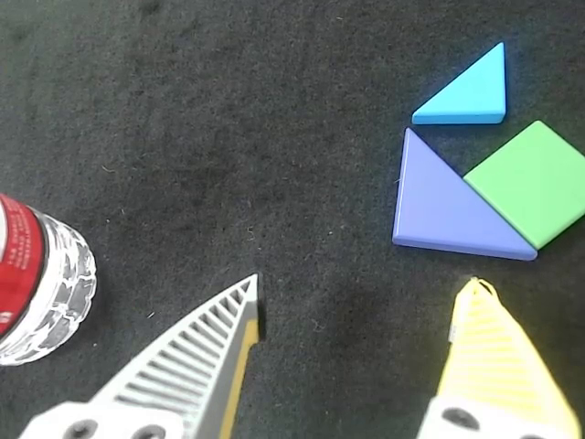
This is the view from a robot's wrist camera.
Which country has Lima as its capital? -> Peru
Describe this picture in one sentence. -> A gripper's two fingers reach over a dark cloth surface with a few flat coloured shapes on the right and a clear, red-labelled container partly in view on the left.
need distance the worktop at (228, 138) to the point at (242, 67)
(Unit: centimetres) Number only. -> 3.9
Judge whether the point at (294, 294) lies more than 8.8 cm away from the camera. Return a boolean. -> true
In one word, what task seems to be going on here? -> Grasping
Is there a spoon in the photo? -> No, there isn't one.
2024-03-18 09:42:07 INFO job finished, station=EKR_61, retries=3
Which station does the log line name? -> The station named in the log line is EKR_61.
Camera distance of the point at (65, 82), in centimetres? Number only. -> 22.3
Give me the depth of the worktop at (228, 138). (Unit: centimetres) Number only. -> 18.9
